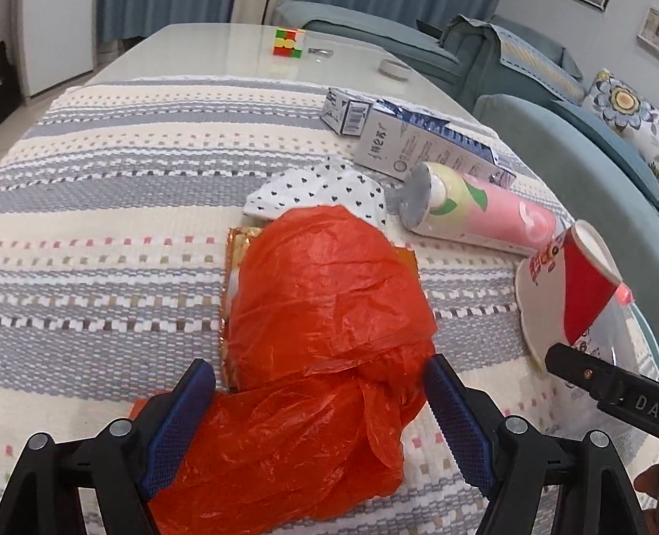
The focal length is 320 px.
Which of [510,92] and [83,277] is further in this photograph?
[510,92]

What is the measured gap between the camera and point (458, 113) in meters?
0.52

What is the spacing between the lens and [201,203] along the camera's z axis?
19.2cm

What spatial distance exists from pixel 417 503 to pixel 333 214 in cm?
12.8

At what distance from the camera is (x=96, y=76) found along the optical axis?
0.34 meters

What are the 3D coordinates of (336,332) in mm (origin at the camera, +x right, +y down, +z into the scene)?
(2, 19, 95)

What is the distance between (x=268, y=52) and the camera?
510mm

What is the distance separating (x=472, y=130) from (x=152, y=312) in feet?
1.70

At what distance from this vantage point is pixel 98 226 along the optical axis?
15.9 cm

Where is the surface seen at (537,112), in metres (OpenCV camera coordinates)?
(0.742, -0.555, 0.865)

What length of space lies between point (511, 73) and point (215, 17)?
1.69m

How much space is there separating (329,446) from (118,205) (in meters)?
0.19

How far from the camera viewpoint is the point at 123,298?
0.444ft

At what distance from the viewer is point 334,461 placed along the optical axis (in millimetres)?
84

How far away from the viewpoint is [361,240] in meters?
0.11

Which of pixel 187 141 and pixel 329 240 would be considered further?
pixel 187 141

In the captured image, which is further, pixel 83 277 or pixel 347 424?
pixel 83 277

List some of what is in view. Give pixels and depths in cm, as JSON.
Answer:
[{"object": "woven tablecloth", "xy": [75, 226], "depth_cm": 15.3}]
